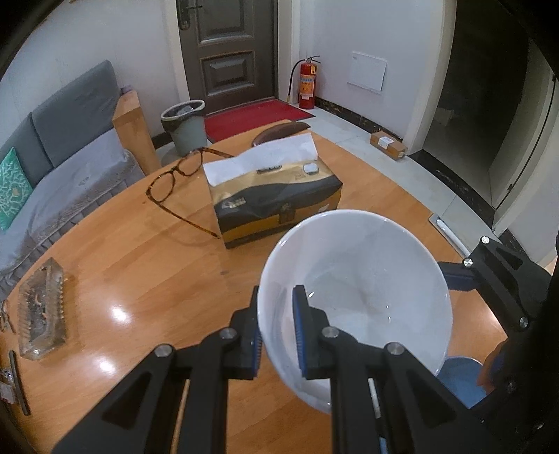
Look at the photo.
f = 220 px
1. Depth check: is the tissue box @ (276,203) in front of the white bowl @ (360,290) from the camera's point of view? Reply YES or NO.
NO
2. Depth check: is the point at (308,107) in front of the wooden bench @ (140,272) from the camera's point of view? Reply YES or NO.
NO
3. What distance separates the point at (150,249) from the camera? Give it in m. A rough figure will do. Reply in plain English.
From the viewpoint of this photo, the point at (150,249) is 0.26 m away.
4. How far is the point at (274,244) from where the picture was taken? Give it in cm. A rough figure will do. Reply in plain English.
The depth of the point at (274,244) is 27 cm.
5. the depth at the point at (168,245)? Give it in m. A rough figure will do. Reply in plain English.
In camera coordinates, the point at (168,245) has a depth of 0.27 m.
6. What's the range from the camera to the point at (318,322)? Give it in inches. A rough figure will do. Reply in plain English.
The range from the camera to the point at (318,322) is 3 in.
